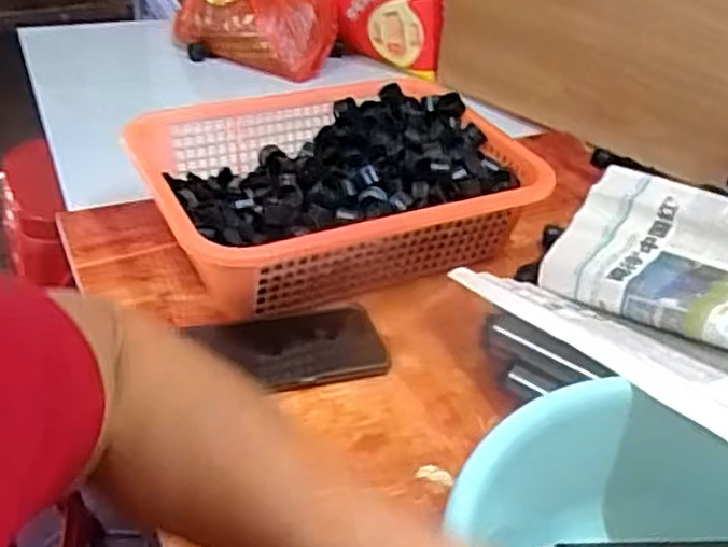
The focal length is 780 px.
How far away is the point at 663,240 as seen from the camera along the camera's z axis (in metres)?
0.632

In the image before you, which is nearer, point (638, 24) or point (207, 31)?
point (638, 24)

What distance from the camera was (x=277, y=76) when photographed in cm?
108.8

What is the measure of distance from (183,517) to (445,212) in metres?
0.369

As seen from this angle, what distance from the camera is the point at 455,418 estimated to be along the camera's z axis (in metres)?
0.567

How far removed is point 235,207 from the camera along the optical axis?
2.253 ft

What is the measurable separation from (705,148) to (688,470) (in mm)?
516

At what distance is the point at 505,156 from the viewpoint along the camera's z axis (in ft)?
2.468

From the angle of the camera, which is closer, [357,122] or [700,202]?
[700,202]

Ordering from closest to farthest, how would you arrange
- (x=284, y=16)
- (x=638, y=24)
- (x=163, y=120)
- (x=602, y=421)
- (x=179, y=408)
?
1. (x=179, y=408)
2. (x=602, y=421)
3. (x=163, y=120)
4. (x=638, y=24)
5. (x=284, y=16)

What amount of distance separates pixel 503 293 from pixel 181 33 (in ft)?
2.368

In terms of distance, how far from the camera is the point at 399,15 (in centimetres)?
107.2

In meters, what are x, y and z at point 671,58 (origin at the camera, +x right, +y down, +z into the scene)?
(0.348, -0.243, 0.882)

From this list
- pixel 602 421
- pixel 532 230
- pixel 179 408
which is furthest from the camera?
pixel 532 230

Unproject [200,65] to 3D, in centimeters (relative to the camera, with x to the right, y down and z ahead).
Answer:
(-22.7, -29.0, 108.5)

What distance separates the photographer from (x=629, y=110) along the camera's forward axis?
3.067 feet

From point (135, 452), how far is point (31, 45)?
94.2 centimetres

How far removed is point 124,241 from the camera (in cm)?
71.3

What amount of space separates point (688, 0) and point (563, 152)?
8.30 inches

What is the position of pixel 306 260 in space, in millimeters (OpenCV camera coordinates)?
(-44, -10, 601)

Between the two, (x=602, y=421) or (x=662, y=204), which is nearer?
(x=602, y=421)

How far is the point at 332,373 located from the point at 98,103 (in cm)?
60.3

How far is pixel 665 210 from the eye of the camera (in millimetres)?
642
